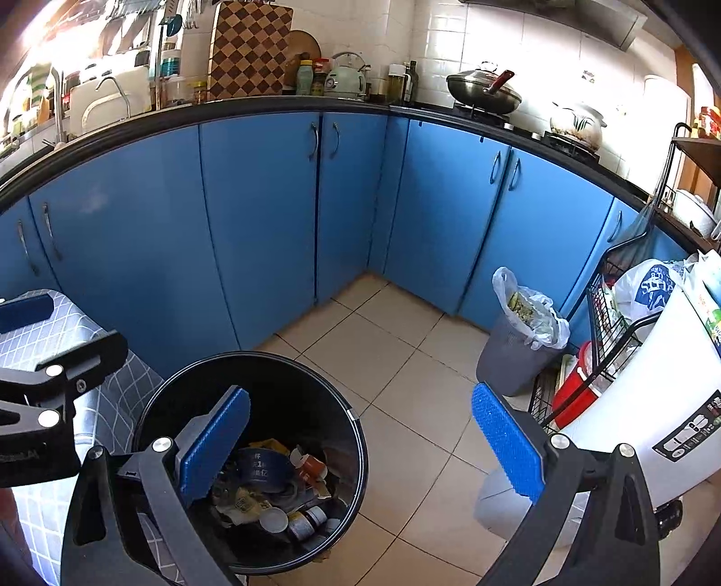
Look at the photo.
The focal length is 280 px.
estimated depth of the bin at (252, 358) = 26.9 cm
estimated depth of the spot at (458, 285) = 104.6 cm
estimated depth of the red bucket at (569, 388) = 53.5 cm
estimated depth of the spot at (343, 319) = 108.9 cm
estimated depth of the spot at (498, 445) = 8.1 cm
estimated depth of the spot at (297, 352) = 94.0 cm
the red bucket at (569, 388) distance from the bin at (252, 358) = 71.4 cm
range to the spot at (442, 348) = 102.9 cm
